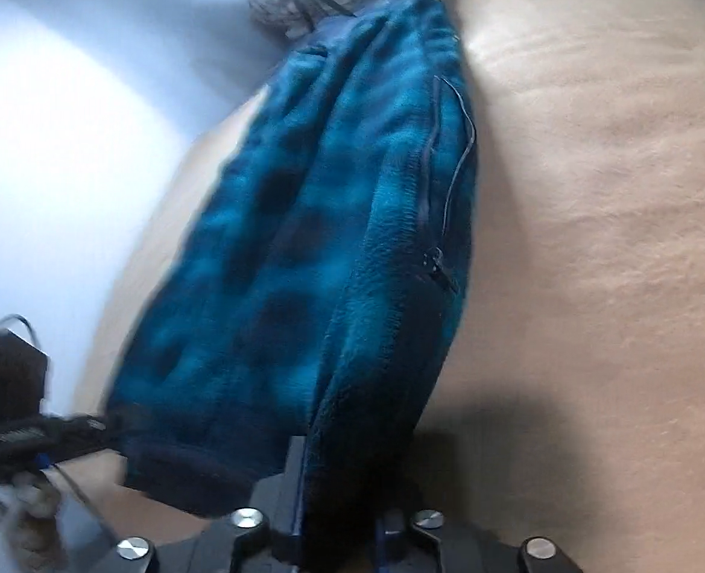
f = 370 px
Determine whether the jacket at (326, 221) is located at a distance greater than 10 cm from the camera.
Yes.
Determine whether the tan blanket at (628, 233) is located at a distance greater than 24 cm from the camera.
No.
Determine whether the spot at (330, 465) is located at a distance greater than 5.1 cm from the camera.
Yes.
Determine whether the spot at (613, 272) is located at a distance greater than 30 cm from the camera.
No.
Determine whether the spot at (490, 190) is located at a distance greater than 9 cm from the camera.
Yes.
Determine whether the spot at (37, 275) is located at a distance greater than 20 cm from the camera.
Yes.
